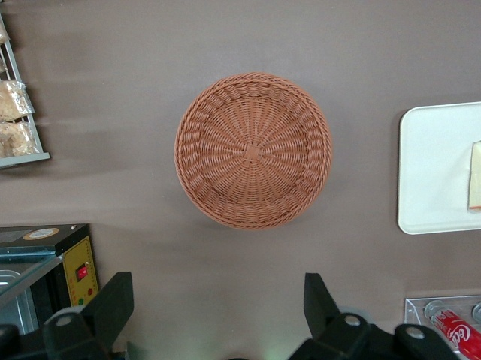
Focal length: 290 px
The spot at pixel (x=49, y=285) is 0.136 meters above the table.
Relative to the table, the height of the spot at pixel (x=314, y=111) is 0.060 meters.
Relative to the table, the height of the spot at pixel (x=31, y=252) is 0.123 meters.
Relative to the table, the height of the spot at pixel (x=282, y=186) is 0.017 meters.
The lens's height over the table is 0.596 meters.
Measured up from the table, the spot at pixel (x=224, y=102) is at 0.021 meters.
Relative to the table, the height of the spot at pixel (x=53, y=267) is 0.137 meters.
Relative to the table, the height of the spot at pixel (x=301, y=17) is 0.000 meters.
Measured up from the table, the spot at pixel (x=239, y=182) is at 0.015 meters.
